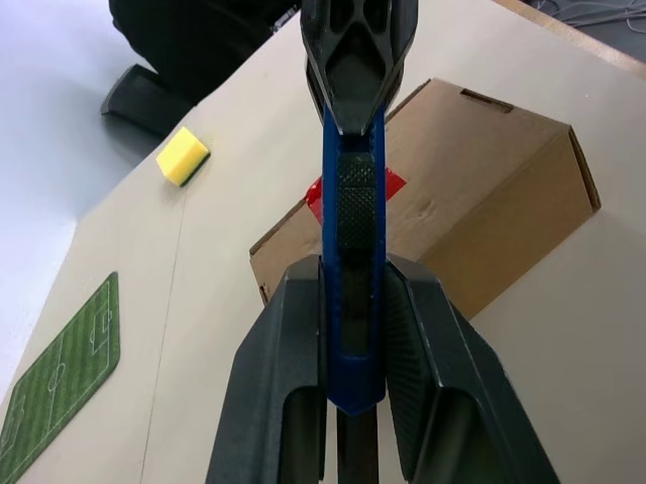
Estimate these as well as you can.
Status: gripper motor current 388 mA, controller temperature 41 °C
Operator: Does the point at (352, 202) sit beyond the 3 cm mark from the camera? (yes/no)
Robot: yes
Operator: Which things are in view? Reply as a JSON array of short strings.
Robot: ["dark gripper", "blue and black object", "cardboard box", "yellow sponge-like block", "green football pitch mat", "pale tabletop", "black object", "cables"]
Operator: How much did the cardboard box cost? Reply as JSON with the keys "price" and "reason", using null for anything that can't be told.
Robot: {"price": null, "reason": "The photo doesn't show what the box cost."}
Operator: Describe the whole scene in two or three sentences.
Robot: A dark gripper holds a long blue and black object above a pale tabletop. Behind it is a brown cardboard box with something red on it, and a yellow sponge-like block and a green mat marked like a football pitch lie to the left. A black object stands near the top edge, and some cables show in the top right corner.
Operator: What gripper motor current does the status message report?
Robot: The reported gripper motor current is 388 mA.
